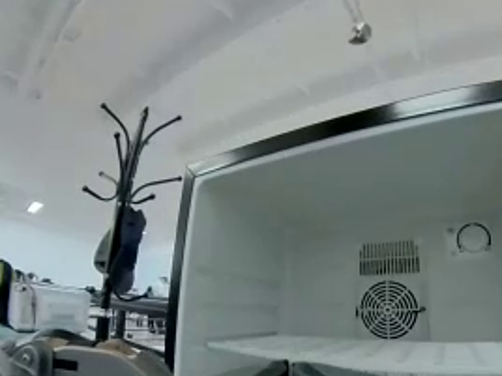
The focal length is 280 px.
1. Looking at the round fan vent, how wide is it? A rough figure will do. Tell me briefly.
The round fan vent is roughly 3 inches across.
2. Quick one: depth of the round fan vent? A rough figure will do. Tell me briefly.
Relative to the camera, the round fan vent sits at a depth of 15 inches.
